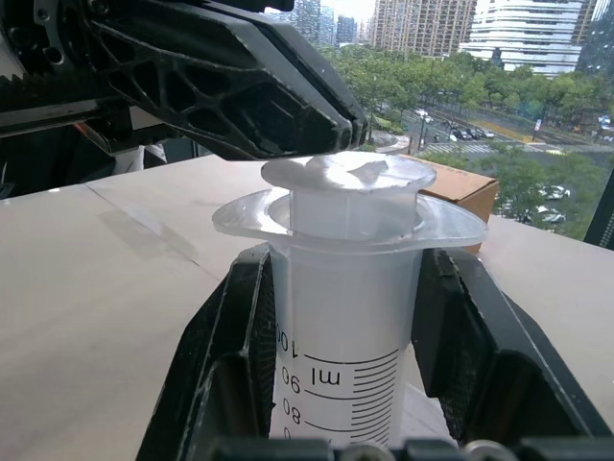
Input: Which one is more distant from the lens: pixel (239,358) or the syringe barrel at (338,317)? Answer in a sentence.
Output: Of pixel (239,358) and the syringe barrel at (338,317), the more remote from the camera is the syringe barrel at (338,317).
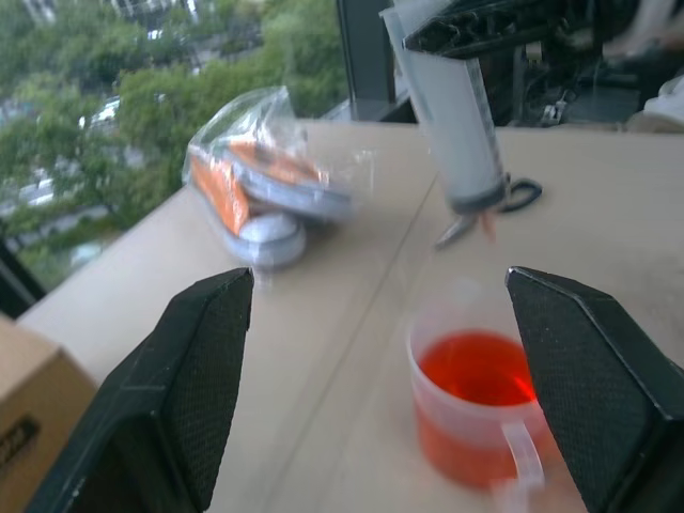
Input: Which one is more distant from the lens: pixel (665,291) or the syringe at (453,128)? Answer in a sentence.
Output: Of pixel (665,291) and the syringe at (453,128), the more remote from the camera is pixel (665,291).
